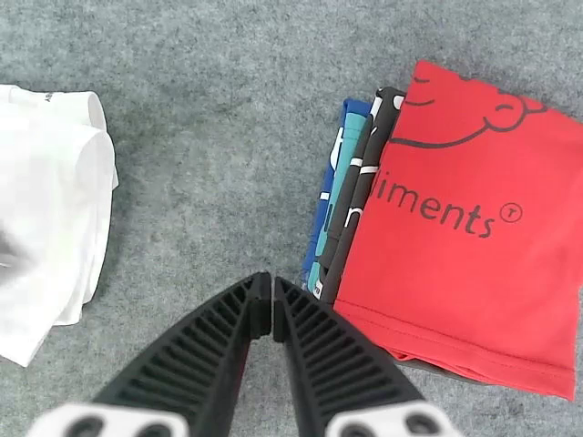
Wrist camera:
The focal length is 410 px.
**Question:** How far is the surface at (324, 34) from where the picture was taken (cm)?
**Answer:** 28.7 cm.

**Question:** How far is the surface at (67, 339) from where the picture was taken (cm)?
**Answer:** 27.0 cm.

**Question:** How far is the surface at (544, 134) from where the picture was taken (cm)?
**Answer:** 23.5 cm.

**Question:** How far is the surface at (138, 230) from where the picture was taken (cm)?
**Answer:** 27.4 cm.

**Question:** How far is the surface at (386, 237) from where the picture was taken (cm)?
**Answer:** 23.6 cm.

